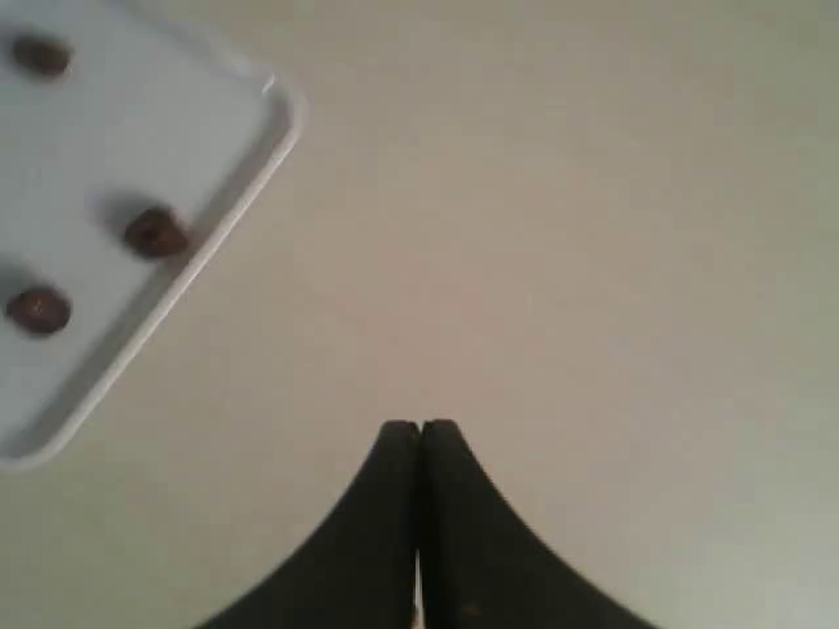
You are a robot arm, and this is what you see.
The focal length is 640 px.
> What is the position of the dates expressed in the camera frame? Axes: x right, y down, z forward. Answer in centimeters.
(-13.1, -2.9, 32.4)
